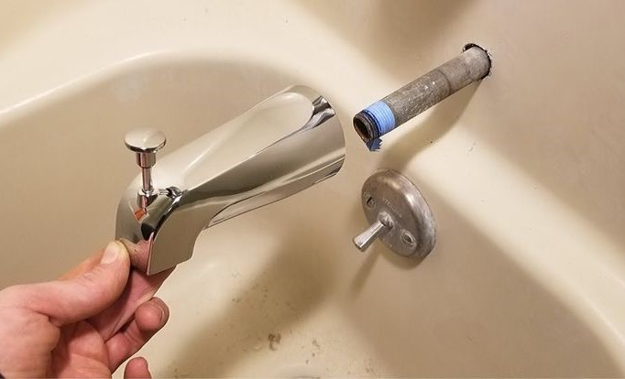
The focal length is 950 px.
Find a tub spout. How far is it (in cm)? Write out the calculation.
Pixel: (229, 172)
Opposite edges: (117, 234), (335, 115)
Apparent span = sqrt((335 - 117)^2 + (234 - 115)^2) = 248 px
Real span ≈ 14.6 cm
Distance = focal length * real span / apparent span = 950 * 14.6 / 248 = 55.9 cm
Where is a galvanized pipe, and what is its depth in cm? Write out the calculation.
Pixel: (421, 94)
Opposite edges: (357, 133), (487, 54)
Apparent span = sqrt((487 - 357)^2 + (133 - 54)^2) = 152 px
Real span ≈ 9.7 cm
Distance = focal length * real span / apparent span = 950 * 9.7 / 152 = 60.6 cm
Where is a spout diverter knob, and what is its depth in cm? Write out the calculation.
Pixel: (146, 157)
Opposite edges: (145, 128), (146, 206)
Apparent span = sqrt((146 - 145)^2 + (206 - 128)^2) = 78 px
Real span ≈ 4.2 cm
Distance = focal length * real span / apparent span = 950 * 4.2 / 78 = 51.2 cm
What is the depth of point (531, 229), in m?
0.630
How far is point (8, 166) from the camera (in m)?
0.726
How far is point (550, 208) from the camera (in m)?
0.638
